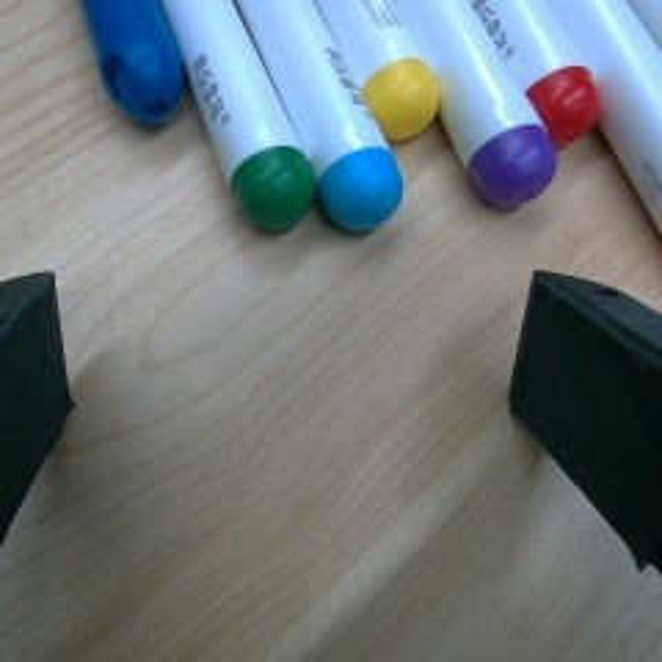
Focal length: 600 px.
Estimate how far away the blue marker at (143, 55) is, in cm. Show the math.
Real span ≈ 1.6 cm
Opposite edges: (99, 68), (176, 46)
Apparent span = √((176 − 99)² + (68 − 46)²) = 80 px
Depth = focal length × real span / apparent span = 600 × 1.6 / 80 = 12.0 cm
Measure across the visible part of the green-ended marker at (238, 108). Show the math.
Real span ≈ 1.5 cm
Opposite edges: (204, 125), (274, 92)
Apparent span = √((274 − 204)² + (125 − 92)²) = 77 px
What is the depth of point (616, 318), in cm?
7.3
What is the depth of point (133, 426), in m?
0.100
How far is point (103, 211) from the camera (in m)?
0.118
